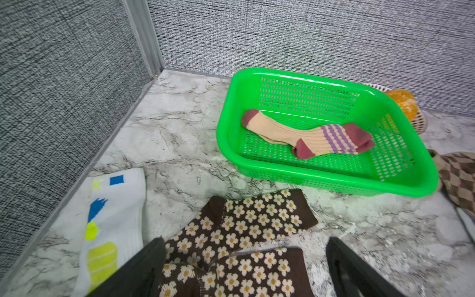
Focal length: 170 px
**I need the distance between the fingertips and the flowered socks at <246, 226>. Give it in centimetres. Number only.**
20.1

